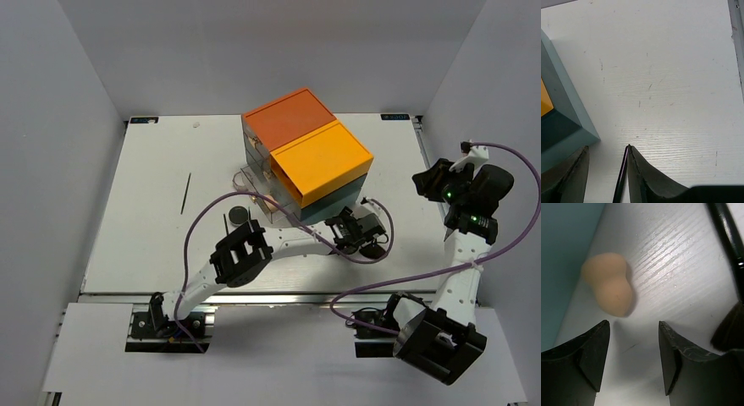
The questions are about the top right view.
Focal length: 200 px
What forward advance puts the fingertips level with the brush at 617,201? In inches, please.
1.8

